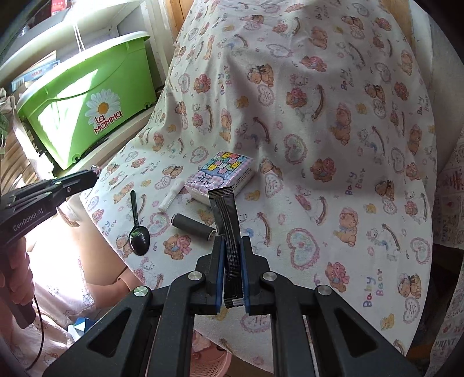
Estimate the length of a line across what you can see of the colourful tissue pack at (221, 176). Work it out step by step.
True span ≈ 5.5 cm
Edges: (208, 161), (237, 195)
Span in pixels = √((237 - 208)² + (195 - 161)²) = 45 px
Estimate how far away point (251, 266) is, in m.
0.086
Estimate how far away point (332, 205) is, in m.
0.178
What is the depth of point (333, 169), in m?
0.181
